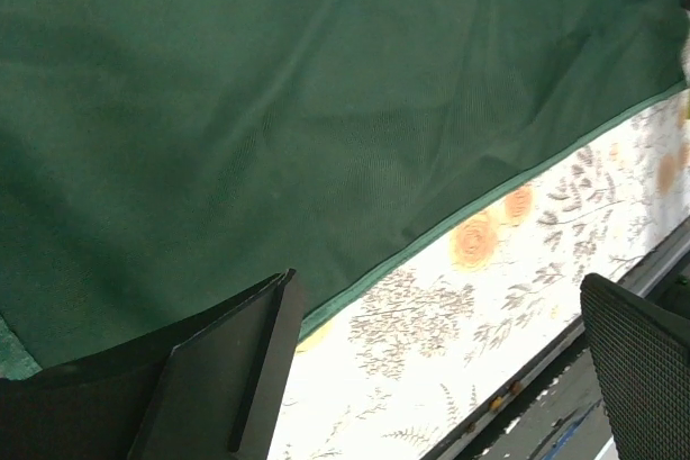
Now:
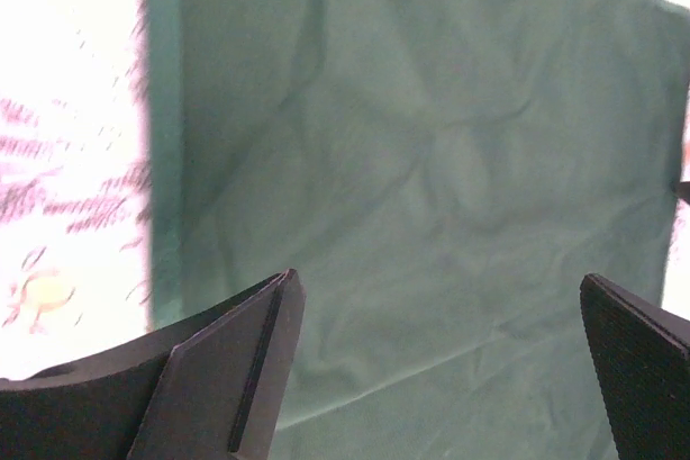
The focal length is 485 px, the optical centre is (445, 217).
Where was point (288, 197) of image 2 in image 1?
out of view
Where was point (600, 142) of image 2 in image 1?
out of view
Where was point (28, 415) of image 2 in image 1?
on the gripper
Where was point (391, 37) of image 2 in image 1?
out of view
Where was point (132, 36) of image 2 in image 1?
out of view
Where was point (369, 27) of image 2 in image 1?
out of view
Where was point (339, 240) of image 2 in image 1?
out of view
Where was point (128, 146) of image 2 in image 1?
out of view
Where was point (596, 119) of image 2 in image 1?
out of view
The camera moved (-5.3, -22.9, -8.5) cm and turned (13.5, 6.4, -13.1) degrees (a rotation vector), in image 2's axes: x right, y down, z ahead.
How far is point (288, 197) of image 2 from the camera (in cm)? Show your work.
In image 1: out of view, so can't triangulate
Estimated depth ≈ 17.3 cm
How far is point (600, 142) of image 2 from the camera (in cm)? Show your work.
In image 1: out of view, so can't triangulate
Estimated depth ≈ 34.7 cm
